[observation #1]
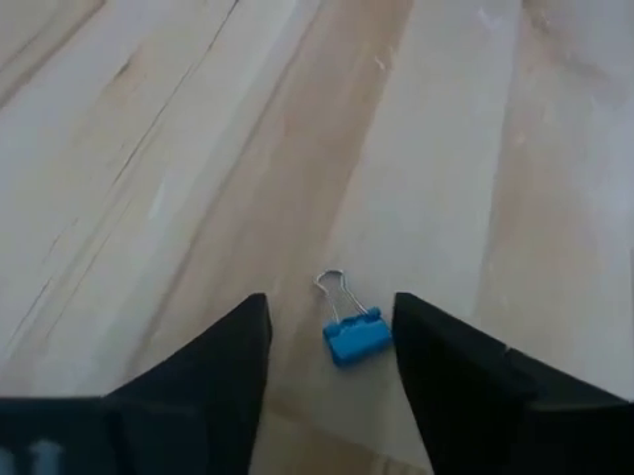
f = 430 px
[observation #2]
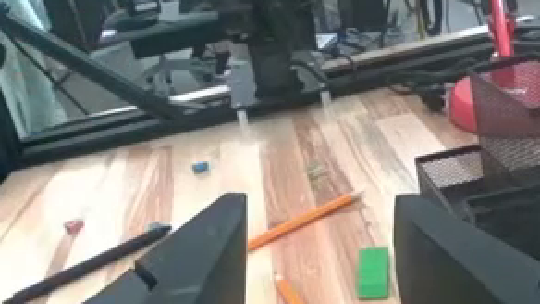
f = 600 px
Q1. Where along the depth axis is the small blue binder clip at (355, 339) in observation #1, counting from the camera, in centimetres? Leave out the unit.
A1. 9.5

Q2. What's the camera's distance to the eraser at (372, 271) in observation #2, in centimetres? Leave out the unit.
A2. 41.7

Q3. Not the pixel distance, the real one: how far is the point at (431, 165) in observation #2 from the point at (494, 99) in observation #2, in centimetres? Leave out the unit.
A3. 7.8

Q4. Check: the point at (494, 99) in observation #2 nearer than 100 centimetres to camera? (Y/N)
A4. Y.

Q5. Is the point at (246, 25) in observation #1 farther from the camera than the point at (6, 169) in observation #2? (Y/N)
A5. N.

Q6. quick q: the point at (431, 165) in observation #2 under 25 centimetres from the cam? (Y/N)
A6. N.

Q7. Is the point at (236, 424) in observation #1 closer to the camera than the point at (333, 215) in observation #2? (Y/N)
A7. Y.

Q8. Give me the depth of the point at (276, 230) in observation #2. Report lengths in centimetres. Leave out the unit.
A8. 48.7

